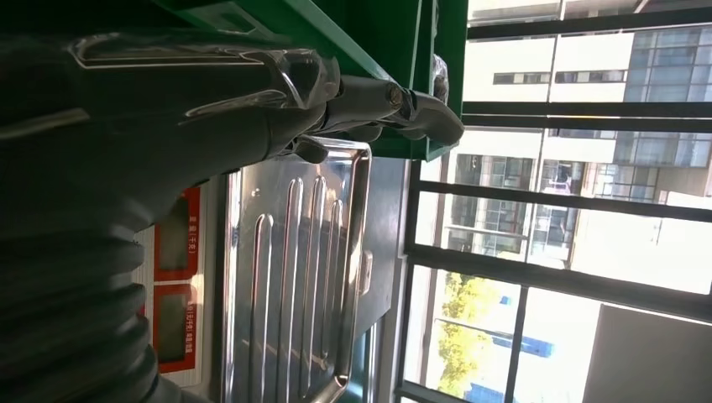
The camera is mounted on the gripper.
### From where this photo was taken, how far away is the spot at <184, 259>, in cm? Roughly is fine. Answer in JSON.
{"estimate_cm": 22}

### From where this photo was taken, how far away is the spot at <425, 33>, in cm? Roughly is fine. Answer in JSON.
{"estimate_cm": 44}

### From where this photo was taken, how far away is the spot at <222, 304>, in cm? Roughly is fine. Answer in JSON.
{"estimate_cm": 24}

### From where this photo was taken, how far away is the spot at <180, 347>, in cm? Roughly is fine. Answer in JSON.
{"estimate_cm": 23}

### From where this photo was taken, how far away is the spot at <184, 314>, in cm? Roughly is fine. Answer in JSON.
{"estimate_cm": 22}

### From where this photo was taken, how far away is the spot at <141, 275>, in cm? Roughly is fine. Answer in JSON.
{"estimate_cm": 21}

